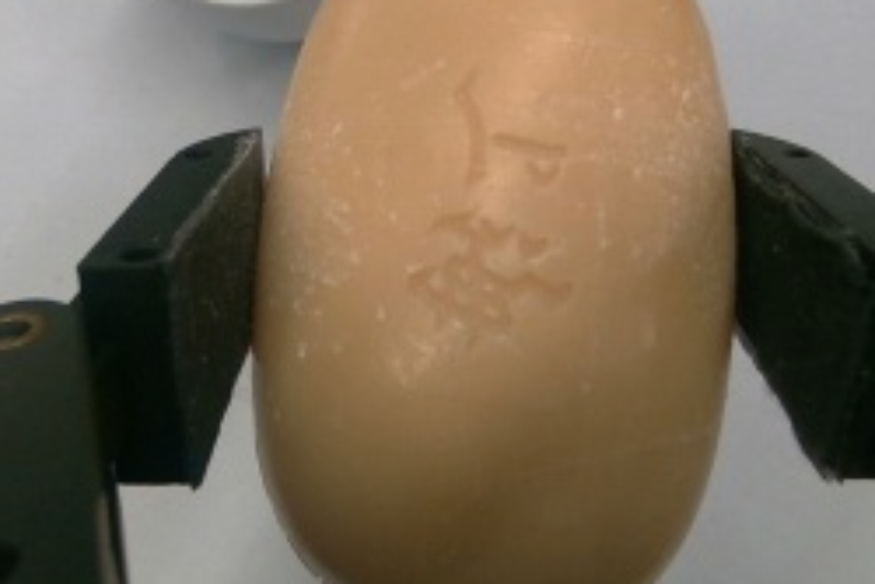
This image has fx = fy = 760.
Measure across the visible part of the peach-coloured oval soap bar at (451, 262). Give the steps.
Actual size: about 5.8 cm
Edge pixels: (260, 262), (733, 262)
Size in the image = 733 - 260 = 473 px
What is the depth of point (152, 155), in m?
0.22
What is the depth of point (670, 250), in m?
0.09
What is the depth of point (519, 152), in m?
0.08
